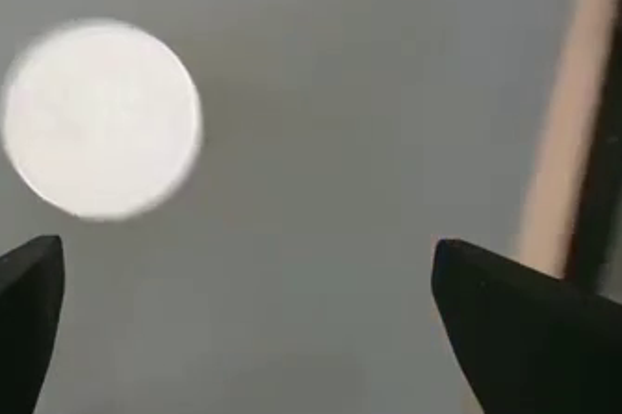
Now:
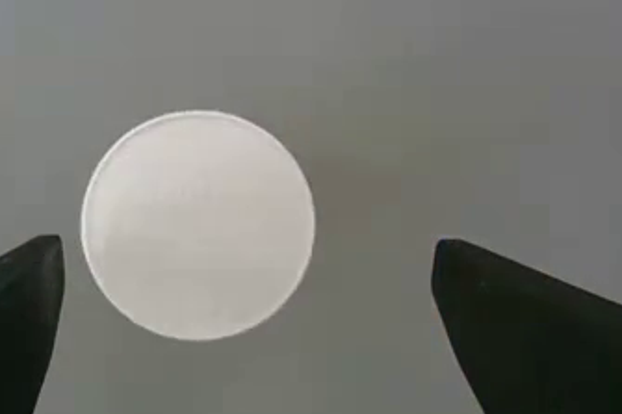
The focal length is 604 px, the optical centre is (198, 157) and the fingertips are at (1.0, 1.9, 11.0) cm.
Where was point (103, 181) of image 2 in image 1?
[17, 82]
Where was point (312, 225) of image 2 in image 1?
[197, 119]
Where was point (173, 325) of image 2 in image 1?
[82, 203]
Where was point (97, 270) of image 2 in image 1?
[17, 160]
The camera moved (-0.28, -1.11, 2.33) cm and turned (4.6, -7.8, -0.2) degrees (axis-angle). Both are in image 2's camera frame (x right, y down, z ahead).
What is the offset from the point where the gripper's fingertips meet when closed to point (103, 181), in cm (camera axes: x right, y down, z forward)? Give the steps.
Same point in image 1: (17, 82)
Lens distortion: small
Without the rotation = (17, 82) rotated by (-4.6, 7.8, 0.2) degrees = (105, 132)
Parallax in y = 132 - 181 = -49 px
Pixels from centre = 132 - 157 = -25 px
Depth = (focal length * move down - pixels from centre * move ahead) / parallax = (604 * (-1.11) - (-25) * 2.33) / (-49) = (-670.44 - (-58.25)) / (-49) = -612.19 / (-49) = 12.5 cm
Right of the camera = (x - centre x) * depth / focal length = (103 - 198) * 12.5 / 604 = -2.0 cm
Down from the camera = (y - centre y) * depth / focal length = (181 - 157) * 12.5 / 604 = 0.5 cm
Offset = (right, down, depth) - fingertips = (-2.0, 0.5, 12.5) - (1.0, 1.9, 11.0) = (-3.0, -1.4, 1.5) cm
Between the fingers? no
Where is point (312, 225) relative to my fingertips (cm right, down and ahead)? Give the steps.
Same point in image 1: (197, 119)
Lens distortion: small
Without the rotation = (197, 119) rotated by (-4.6, 7.8, 0.2) degrees = (280, 168)
Parallax in y = 168 - 225 = -57 px
Pixels from centre = 168 - 157 = 11 px
Depth = (focal length * move down - pixels from centre * move ahead) / parallax = (604 * (-1.11) - 11 * 2.33) / (-57) = (-670.44 - 25.63) / (-57) = -696.07 / (-57) = 12.2 cm
Right of the camera = (x - centre x) * depth / focal length = (312 - 198) * 12.2 / 604 = 2.3 cm
Down from the camera = (y - centre y) * depth / focal length = (225 - 157) * 12.2 / 604 = 1.4 cm
Offset = (right, down, depth) - fingertips = (2.3, 1.4, 12.2) - (1.0, 1.9, 11.0) = (1.3, -0.5, 1.2) cm
Between the fingers? maybe
